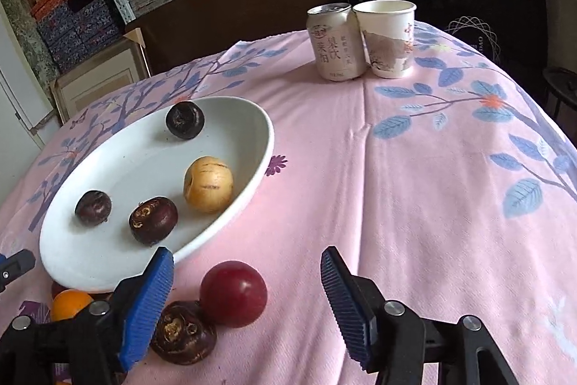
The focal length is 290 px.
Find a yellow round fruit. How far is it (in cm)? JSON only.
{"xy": [209, 180], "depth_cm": 20.3}
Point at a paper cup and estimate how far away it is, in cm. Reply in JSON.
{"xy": [386, 21], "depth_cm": 23.8}
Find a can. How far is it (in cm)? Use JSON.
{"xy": [332, 25], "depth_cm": 27.7}
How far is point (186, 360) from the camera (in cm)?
13.5
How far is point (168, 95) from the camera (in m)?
0.478
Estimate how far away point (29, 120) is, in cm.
117.1
